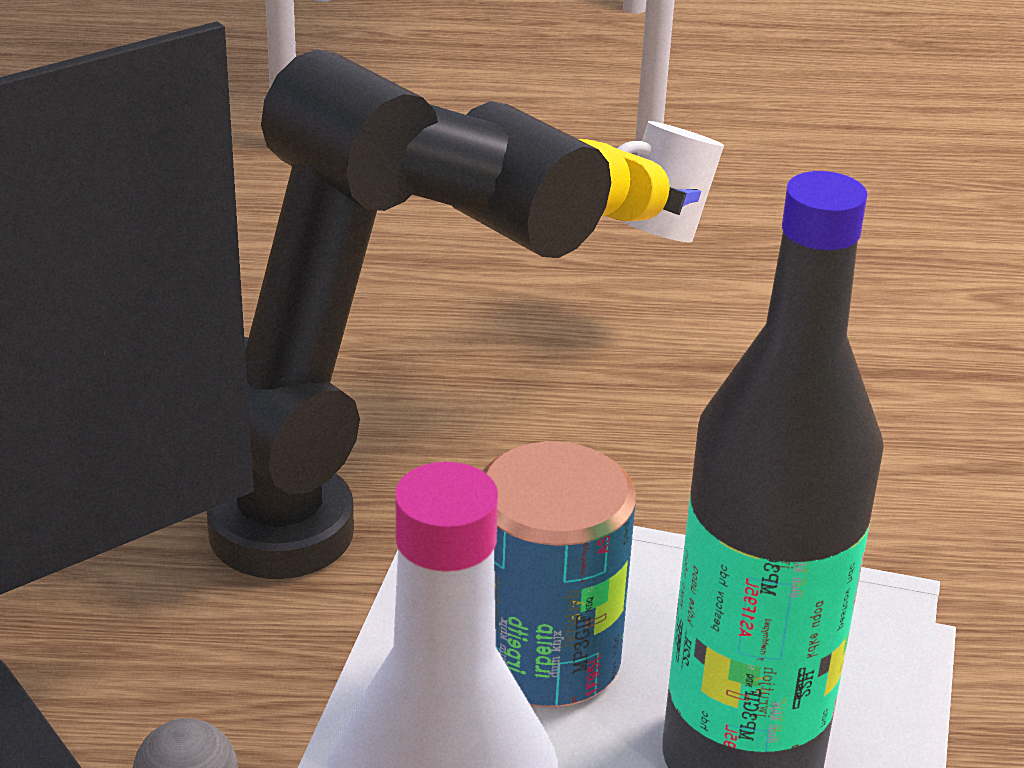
How far back from the lens is the can seen at [561, 568]?
A. 3.04 m
B. 1.59 m
C. 0.83 m
-> C
In the actual world, the point at [780, 225] is how far from the bottle seen at [778, 512]?
A. 2.55 m
B. 1.70 m
C. 1.13 m
-> C
Farther one, the point at [484, 121] or the bottle seen at [778, 512]?
A. the bottle seen at [778, 512]
B. the point at [484, 121]
-> B
For the point at [155, 327] and the point at [238, 548], whose distance to the camera is larger?
A. the point at [238, 548]
B. the point at [155, 327]
-> A
Of the point at [67, 481] and the point at [245, 273], which one is farther from the camera?
A. the point at [245, 273]
B. the point at [67, 481]
-> A
please estimate depth for the point at [1022, 253]
A. 3.16 m
B. 5.54 m
C. 1.81 m
D. 9.71 m
-> C
